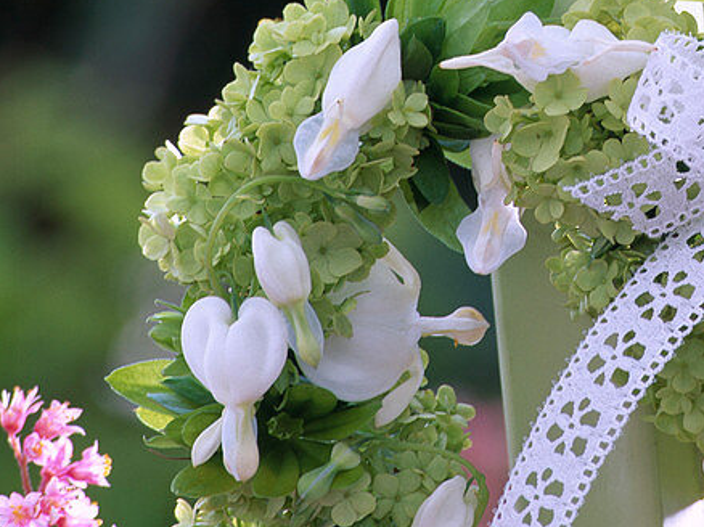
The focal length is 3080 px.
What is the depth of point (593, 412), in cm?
59.9
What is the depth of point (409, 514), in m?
0.611
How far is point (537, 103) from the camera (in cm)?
58.6
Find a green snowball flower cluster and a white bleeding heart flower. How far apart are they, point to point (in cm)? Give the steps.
Green snowball flower cluster: at (264, 161), depth ≈ 59.1 cm
White bleeding heart flower: at (560, 53), depth ≈ 57.7 cm
Difference in the image plane ≈ 6.0 cm
Depth difference = 59.1 - 57.7 = 1.4 cm
Total distance = √(difference in the image plane² + depth difference²) = √(6.0² + 1.4²) = 6.2 cm
